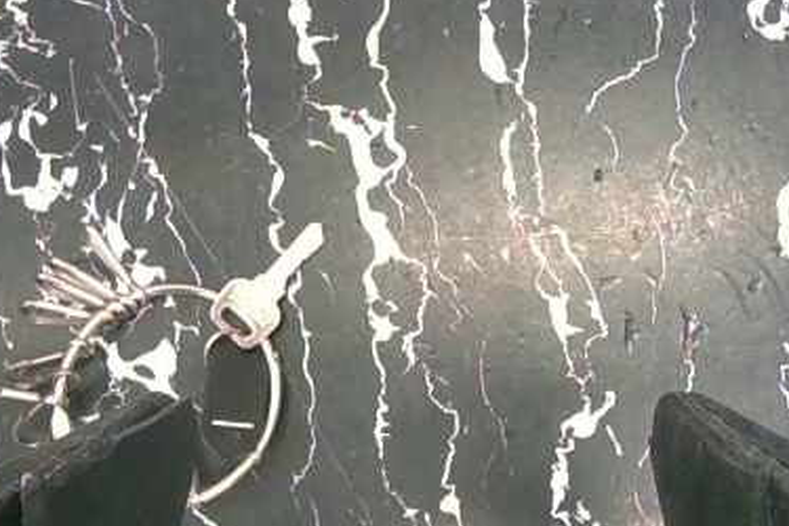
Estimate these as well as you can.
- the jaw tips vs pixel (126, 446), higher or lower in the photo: higher
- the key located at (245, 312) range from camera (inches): 12.1
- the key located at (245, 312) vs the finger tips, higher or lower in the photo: higher
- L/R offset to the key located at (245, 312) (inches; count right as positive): -2.5
